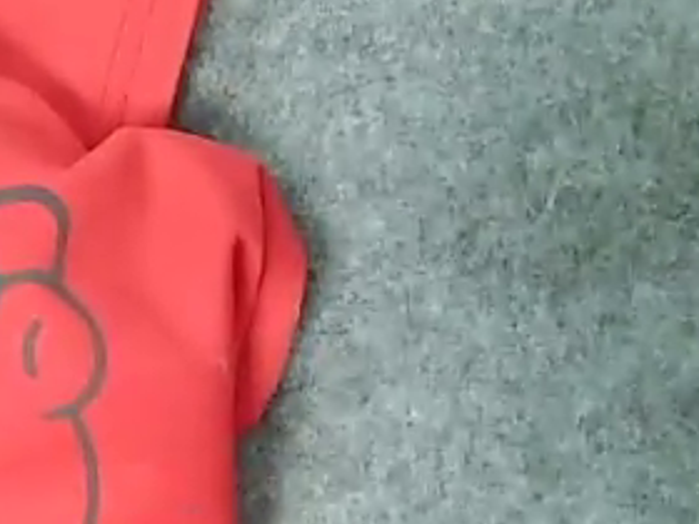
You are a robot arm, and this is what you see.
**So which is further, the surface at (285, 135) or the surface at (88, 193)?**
Seen from the camera, of the surface at (285, 135) and the surface at (88, 193) the further one is the surface at (285, 135).

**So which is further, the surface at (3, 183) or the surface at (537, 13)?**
Seen from the camera, of the surface at (3, 183) and the surface at (537, 13) the further one is the surface at (537, 13).

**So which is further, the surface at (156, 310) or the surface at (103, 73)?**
Seen from the camera, of the surface at (156, 310) and the surface at (103, 73) the further one is the surface at (103, 73).

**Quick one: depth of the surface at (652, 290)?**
Seen from the camera, the surface at (652, 290) lies at a depth of 0.264 m.

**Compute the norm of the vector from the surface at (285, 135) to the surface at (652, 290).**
The vector from the surface at (285, 135) to the surface at (652, 290) has a length of 0.091 m.

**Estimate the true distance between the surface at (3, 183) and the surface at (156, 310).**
The estimated distance from the surface at (156, 310) to the surface at (3, 183) is 0.038 m.

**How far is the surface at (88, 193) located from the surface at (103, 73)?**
A string stretched from the surface at (88, 193) to the surface at (103, 73) would measure 0.046 m.

